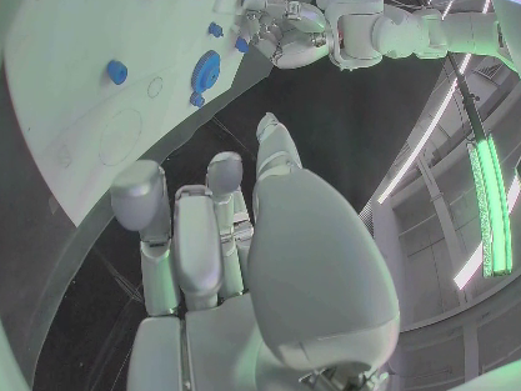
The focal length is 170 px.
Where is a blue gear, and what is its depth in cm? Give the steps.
Position in the image: (206, 71)
Edge pixels: (196, 93), (216, 53)
Span in the image = √((216 - 196)² + (93 - 53)²) = 45 px
True span ≈ 6.0 cm
Distance from the camera = focal length × true span / span in the image = 170 × 6.0 / 45 = 22.7 cm
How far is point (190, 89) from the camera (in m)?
0.234
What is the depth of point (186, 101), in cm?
24.5
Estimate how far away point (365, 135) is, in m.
1.064
